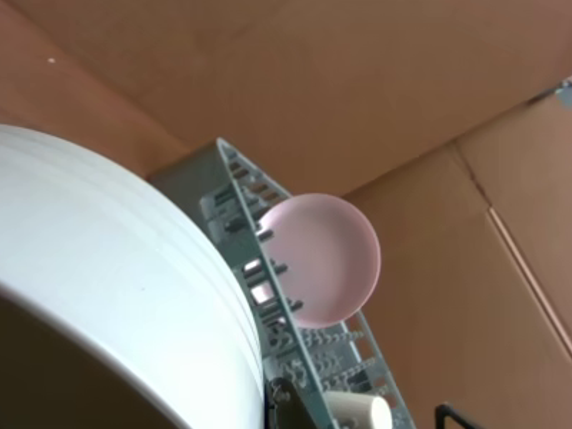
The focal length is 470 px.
Who's closer to the camera, point x=186, y=180 or point x=491, y=313?
point x=186, y=180
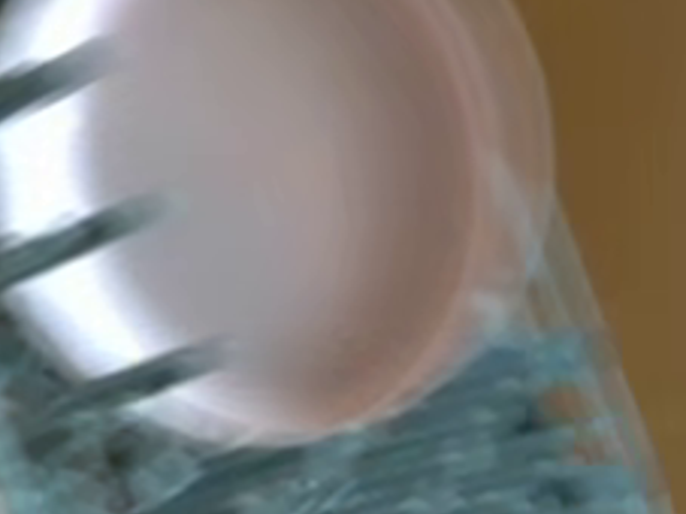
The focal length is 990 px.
Who's closer to the camera, point x=406, y=458 or point x=430, y=37?
point x=430, y=37
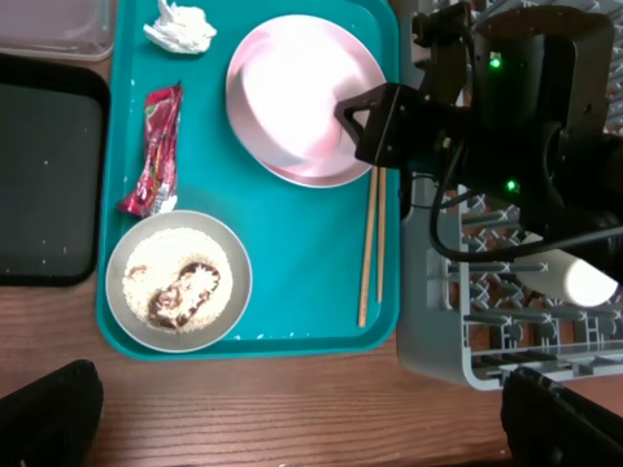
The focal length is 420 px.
Who's closer to the camera, point x=393, y=243 or point x=121, y=315?
point x=121, y=315
